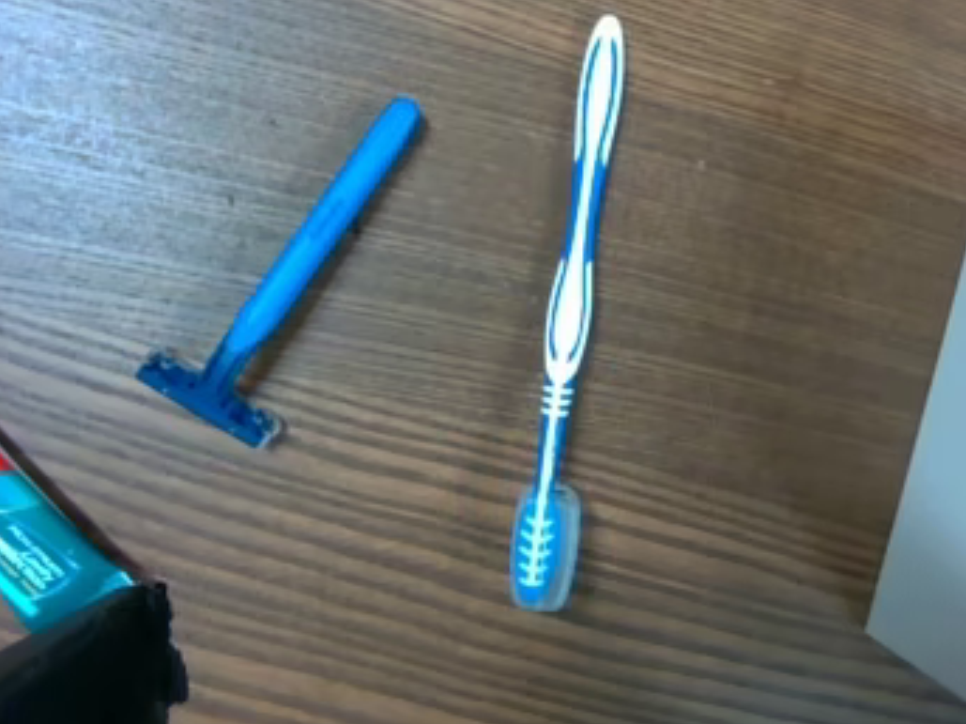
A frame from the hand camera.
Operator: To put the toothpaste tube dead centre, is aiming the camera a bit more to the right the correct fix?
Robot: No
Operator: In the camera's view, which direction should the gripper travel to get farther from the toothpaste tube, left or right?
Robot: Right
